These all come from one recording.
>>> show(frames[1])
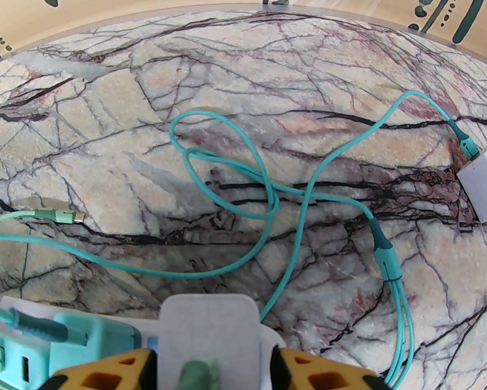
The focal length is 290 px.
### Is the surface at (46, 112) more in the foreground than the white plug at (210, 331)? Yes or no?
no

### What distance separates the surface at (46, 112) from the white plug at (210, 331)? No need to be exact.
249mm

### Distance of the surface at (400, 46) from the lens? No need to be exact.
241mm

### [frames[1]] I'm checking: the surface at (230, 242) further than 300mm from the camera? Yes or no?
no

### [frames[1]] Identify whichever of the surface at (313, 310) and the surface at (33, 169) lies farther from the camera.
the surface at (33, 169)

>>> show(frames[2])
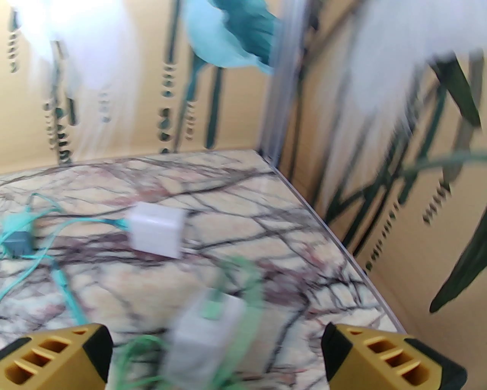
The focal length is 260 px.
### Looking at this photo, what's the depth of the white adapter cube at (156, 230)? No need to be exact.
236mm

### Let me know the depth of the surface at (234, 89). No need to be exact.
442mm

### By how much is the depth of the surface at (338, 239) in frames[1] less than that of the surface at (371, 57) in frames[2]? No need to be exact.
79mm

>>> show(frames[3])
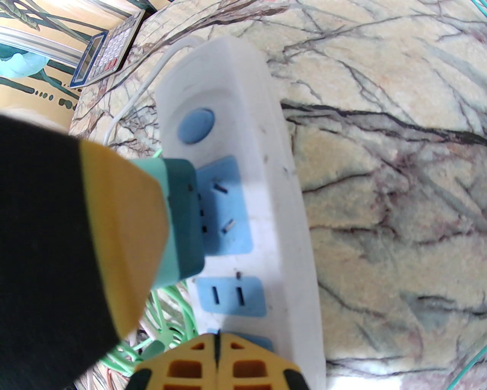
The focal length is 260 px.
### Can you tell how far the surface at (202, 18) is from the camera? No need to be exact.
220mm

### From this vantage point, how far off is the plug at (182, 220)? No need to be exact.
80mm

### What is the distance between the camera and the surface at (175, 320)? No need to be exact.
166mm

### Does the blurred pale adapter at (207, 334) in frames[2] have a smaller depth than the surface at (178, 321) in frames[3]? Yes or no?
yes

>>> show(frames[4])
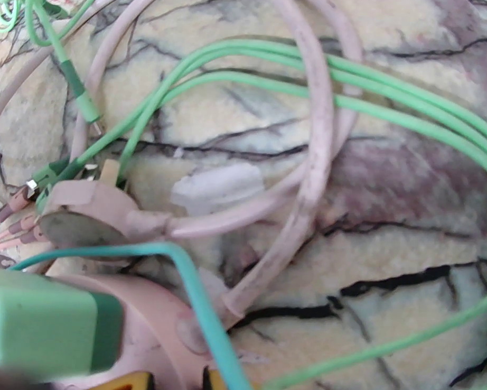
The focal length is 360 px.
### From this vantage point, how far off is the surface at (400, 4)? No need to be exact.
105mm

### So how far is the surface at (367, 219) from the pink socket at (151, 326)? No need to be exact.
72mm

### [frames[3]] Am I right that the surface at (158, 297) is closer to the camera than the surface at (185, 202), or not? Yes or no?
no

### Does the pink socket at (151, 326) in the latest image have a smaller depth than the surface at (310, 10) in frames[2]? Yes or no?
yes

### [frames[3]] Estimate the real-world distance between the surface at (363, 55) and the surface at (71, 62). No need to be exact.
670mm

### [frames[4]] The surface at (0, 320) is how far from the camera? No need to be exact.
67mm

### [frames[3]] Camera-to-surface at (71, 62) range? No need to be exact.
505mm

